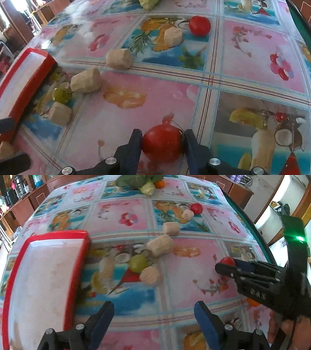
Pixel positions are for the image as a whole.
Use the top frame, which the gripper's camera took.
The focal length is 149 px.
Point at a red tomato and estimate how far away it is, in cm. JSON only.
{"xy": [162, 143], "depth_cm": 10.3}
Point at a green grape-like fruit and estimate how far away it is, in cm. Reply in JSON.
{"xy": [61, 94], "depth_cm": 15.7}
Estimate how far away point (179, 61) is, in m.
0.175
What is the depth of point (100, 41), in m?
0.233
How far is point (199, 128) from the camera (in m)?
0.129
